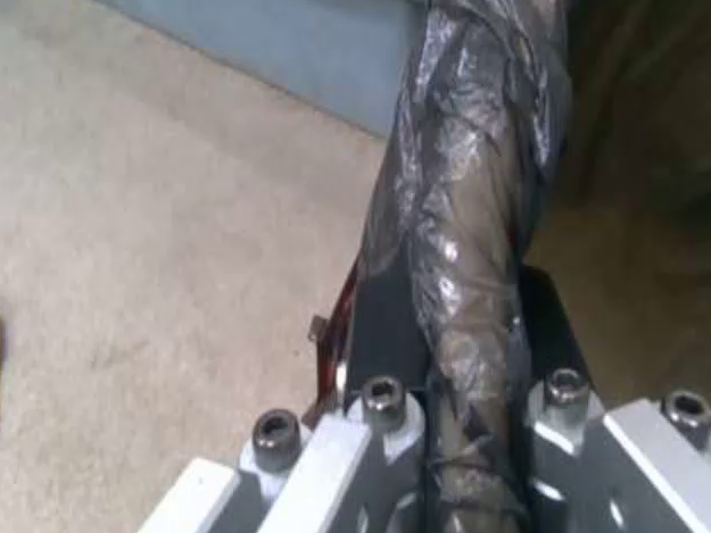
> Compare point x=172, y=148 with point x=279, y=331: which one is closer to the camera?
point x=279, y=331
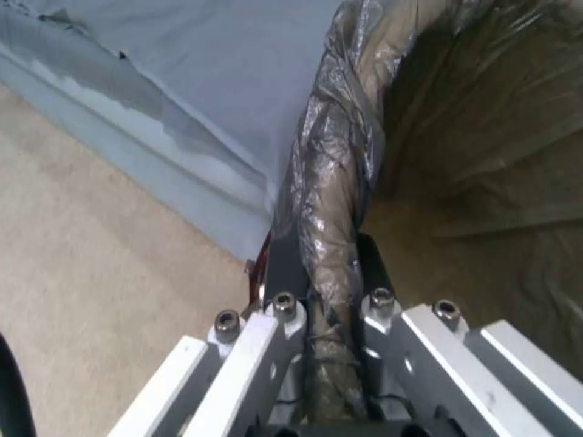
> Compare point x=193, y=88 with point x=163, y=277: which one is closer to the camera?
point x=193, y=88
